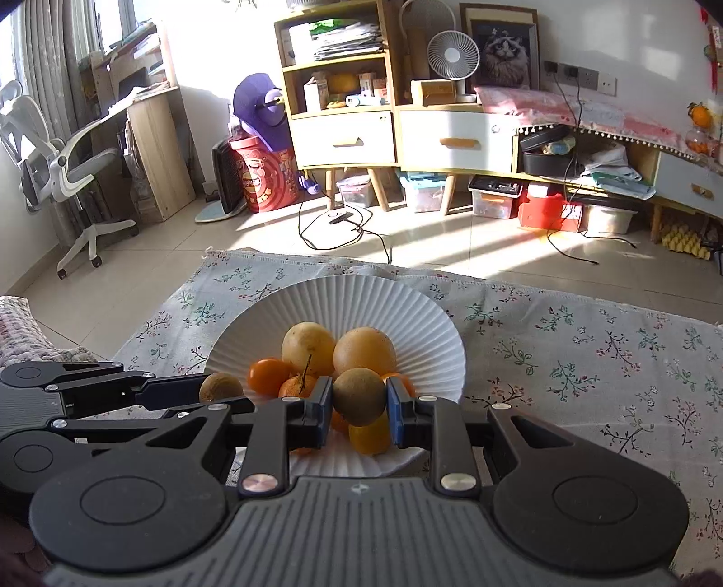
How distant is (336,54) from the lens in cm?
63.9

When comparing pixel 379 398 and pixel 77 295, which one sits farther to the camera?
pixel 77 295

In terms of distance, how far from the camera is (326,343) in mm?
198

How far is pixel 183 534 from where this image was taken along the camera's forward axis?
0.038 meters

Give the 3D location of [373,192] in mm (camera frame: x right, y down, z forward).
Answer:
(43, -332, 939)

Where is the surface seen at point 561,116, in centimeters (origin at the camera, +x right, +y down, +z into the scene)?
(47.5, -44.6, 58.6)

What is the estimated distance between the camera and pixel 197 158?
3.991 ft

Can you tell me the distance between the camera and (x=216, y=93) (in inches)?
39.54

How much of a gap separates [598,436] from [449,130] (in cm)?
74.9

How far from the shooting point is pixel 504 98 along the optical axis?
2.079 ft

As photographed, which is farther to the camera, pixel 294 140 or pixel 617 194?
pixel 294 140

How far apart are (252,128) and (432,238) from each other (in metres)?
0.601

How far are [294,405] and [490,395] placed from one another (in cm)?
14.3

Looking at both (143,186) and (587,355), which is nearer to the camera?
(587,355)

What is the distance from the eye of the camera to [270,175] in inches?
38.07

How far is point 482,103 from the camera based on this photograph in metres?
0.658

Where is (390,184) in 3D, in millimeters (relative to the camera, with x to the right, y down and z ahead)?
(90, -347, 907)

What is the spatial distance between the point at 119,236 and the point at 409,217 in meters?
1.217

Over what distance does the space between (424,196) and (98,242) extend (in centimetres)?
134.4

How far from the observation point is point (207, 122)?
109.6 centimetres

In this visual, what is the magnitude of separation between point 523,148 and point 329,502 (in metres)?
0.845

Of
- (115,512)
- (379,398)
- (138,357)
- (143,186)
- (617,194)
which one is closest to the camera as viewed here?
(115,512)

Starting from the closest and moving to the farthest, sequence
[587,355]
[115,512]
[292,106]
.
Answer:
[115,512], [587,355], [292,106]
